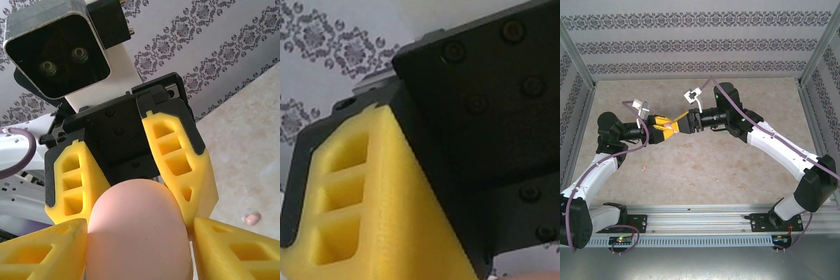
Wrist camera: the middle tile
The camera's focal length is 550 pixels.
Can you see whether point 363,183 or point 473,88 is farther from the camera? point 473,88
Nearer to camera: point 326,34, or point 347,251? point 347,251
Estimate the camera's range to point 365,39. 79.9 centimeters
